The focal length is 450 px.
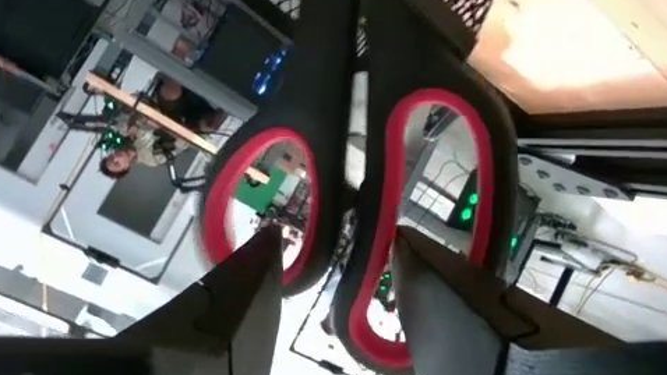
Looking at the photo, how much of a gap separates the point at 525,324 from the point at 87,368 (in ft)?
0.179

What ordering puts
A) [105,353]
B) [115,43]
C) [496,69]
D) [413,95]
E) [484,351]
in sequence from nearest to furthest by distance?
1. [105,353]
2. [484,351]
3. [413,95]
4. [496,69]
5. [115,43]

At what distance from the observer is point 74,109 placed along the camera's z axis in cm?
269.4

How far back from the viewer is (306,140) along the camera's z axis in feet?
0.345

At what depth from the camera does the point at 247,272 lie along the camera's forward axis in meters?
0.078

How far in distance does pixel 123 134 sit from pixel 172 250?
1.090 m

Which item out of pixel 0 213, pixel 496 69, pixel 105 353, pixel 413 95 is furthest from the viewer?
pixel 0 213

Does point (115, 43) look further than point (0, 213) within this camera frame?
No

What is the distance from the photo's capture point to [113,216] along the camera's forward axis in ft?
10.909

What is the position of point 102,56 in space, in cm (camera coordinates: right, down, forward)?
(-141.0, -80.1, 261.4)

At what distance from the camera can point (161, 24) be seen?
2.662m

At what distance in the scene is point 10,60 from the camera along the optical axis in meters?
2.256

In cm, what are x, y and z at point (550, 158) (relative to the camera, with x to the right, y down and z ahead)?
(15.8, -2.2, 34.2)

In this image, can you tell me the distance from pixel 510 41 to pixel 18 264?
158.27 inches

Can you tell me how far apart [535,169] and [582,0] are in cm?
17.6

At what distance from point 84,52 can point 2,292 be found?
1876mm

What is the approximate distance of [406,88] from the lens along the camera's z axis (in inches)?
3.91

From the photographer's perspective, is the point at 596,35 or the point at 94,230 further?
the point at 94,230

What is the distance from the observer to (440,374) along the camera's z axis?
0.090m

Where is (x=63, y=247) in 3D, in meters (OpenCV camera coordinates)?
(-2.093, 0.466, 3.346)

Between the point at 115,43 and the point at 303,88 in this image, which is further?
the point at 115,43

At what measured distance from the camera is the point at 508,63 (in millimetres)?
288

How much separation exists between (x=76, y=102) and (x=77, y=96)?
39 millimetres
